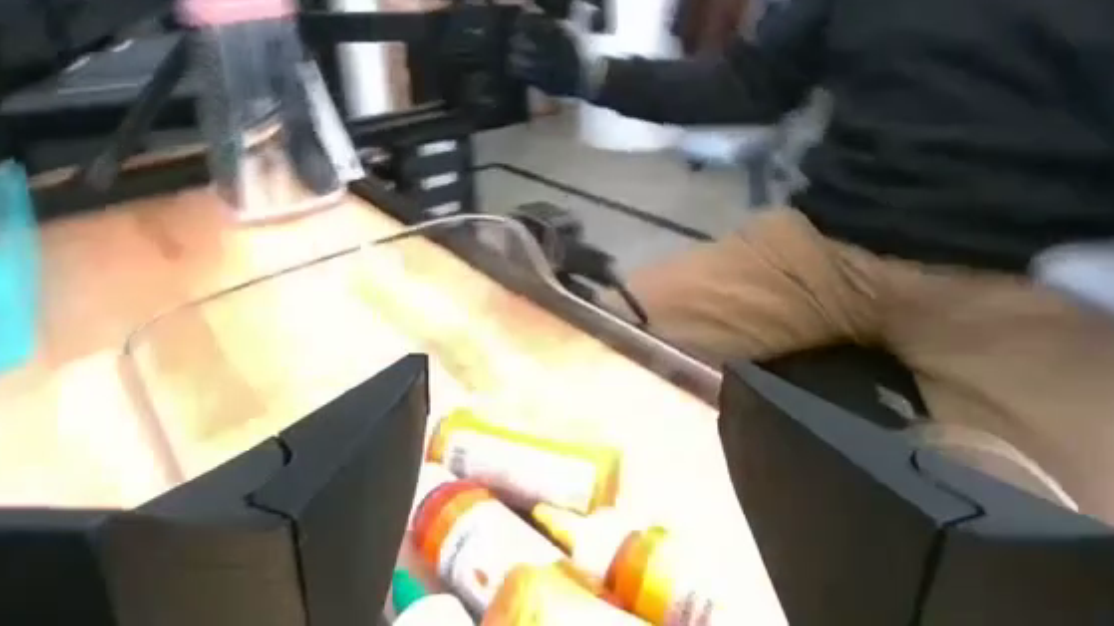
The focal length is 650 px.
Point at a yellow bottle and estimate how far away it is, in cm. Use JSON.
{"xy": [626, 555], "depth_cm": 23.8}
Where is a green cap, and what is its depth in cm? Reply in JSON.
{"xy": [409, 589], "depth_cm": 25.0}
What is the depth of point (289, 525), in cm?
5.7
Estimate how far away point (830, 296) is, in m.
0.815
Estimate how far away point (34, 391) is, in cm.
39.1
